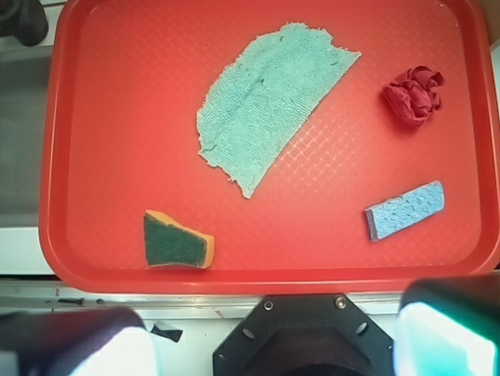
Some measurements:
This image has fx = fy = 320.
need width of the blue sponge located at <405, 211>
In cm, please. 2.9 cm
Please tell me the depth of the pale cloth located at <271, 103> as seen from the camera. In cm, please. 30.0 cm
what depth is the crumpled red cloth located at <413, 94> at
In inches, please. 10.9 in
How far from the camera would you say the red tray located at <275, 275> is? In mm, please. 280 mm
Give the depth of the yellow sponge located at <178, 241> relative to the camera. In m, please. 0.265 m
